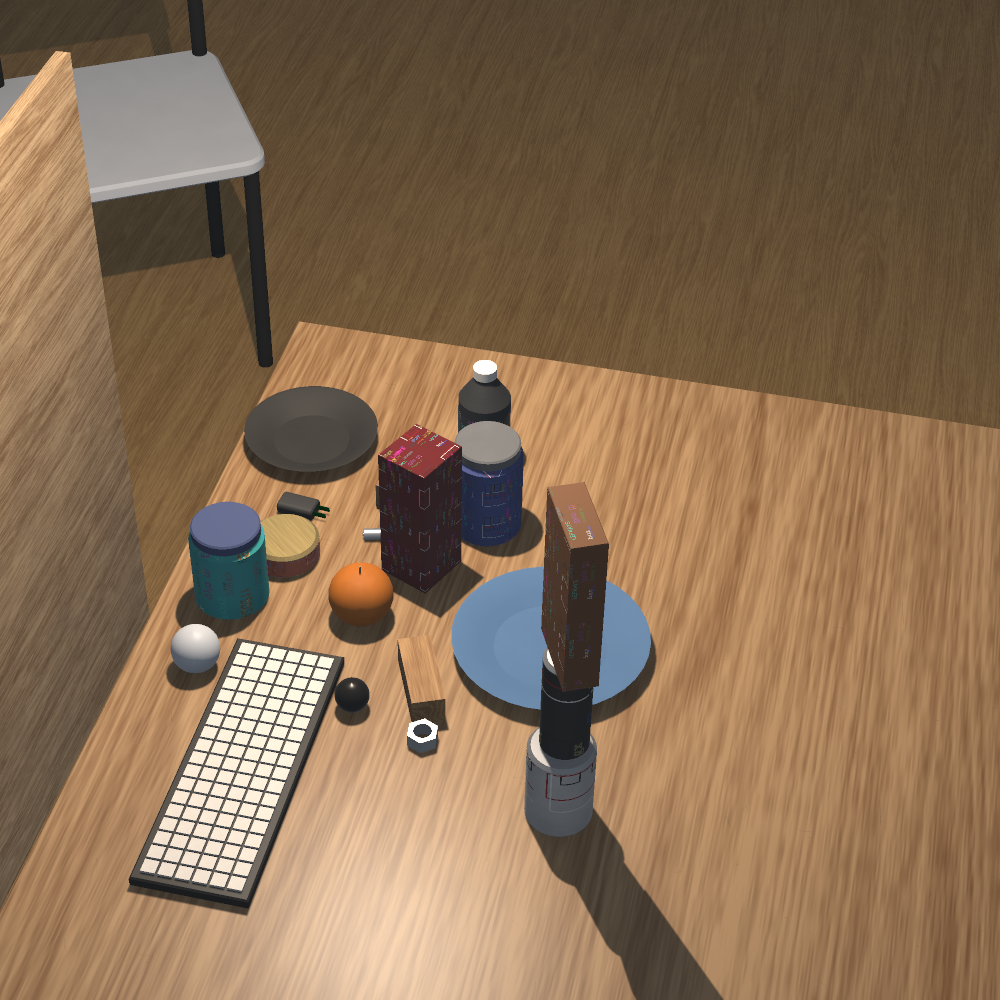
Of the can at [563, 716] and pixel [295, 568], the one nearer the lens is the can at [563, 716].
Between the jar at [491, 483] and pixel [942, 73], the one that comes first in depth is the jar at [491, 483].
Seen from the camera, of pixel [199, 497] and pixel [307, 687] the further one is pixel [199, 497].
